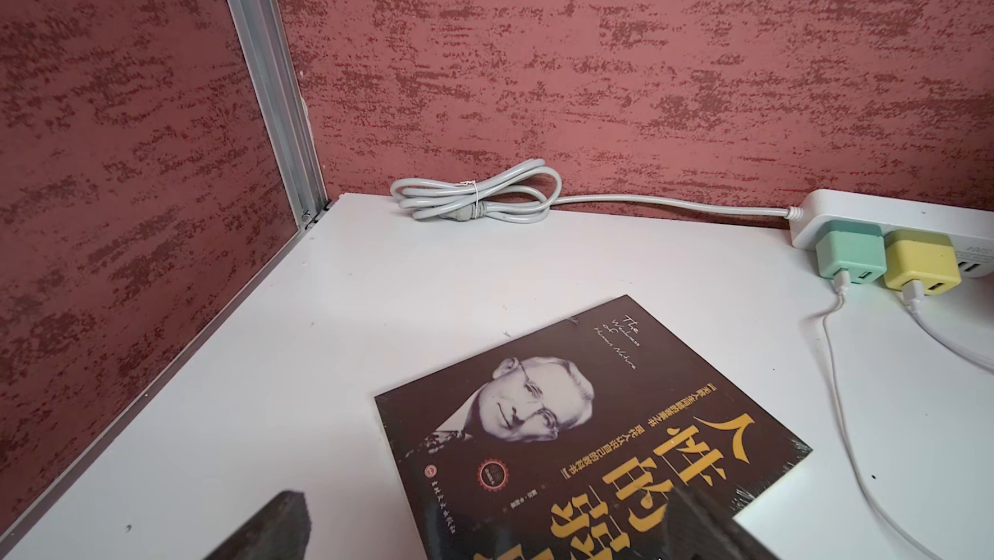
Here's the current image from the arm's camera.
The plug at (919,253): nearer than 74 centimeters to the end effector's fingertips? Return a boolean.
true
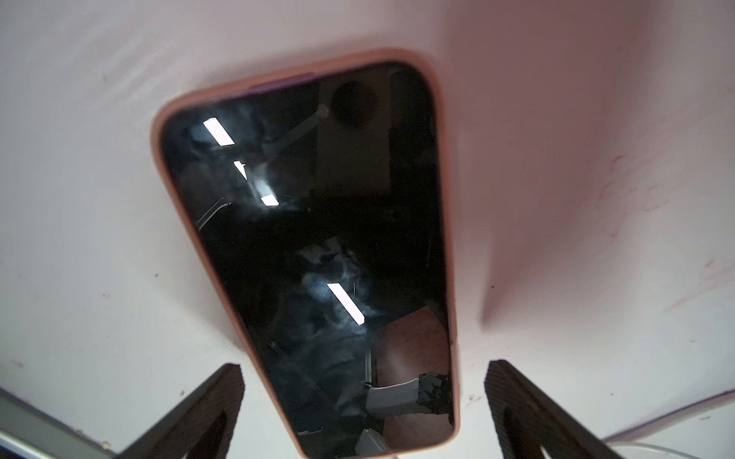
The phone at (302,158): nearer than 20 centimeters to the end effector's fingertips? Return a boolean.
true
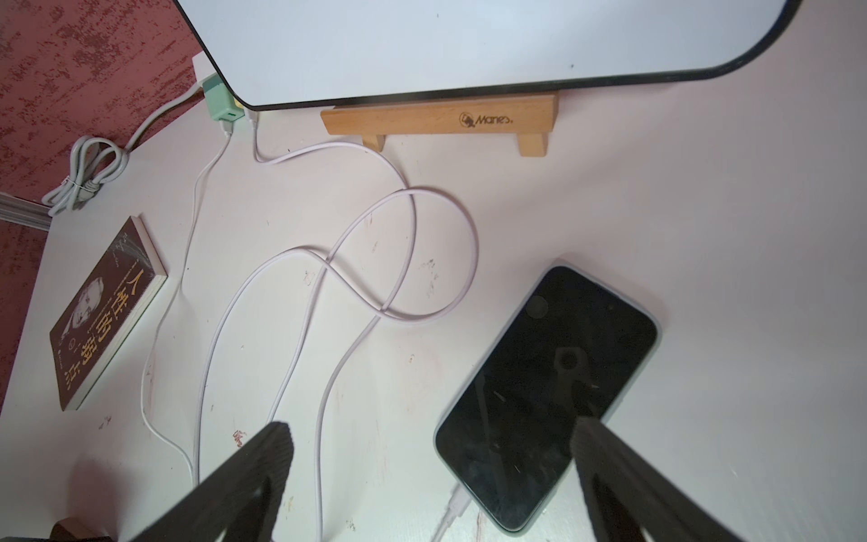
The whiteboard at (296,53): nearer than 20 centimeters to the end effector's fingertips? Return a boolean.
false
